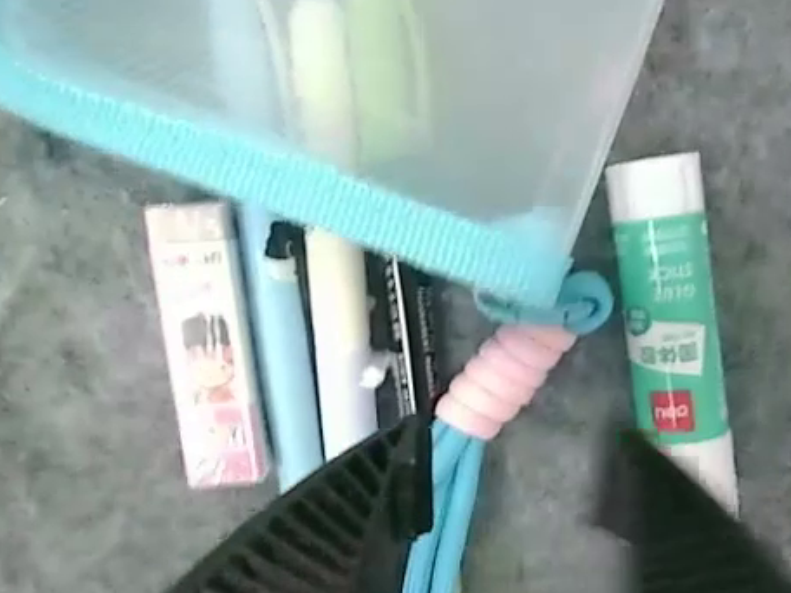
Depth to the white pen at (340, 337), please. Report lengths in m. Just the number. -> 0.175
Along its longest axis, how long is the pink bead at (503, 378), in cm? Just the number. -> 3.0
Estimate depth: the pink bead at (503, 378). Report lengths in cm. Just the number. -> 17.0
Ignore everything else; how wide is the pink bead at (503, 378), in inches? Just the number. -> 0.6
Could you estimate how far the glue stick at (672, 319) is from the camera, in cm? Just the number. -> 17.1
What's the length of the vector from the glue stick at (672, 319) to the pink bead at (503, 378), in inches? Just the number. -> 1.5
